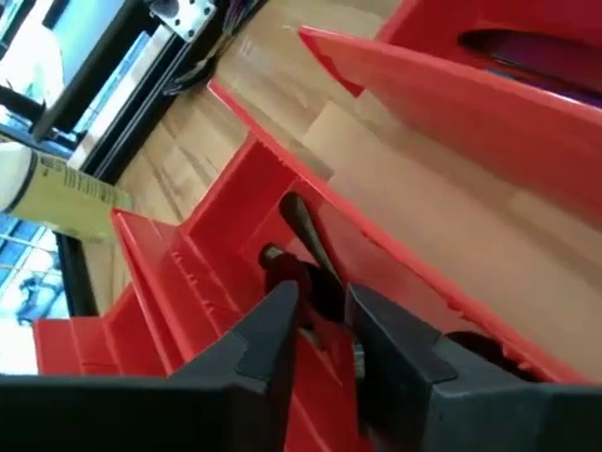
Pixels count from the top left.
With respect to the fingers, the spray bottle at x=21, y=181 is located on the left.
The along-axis distance from the fingertips to the spray bottle at x=21, y=181 works out to 27 centimetres.
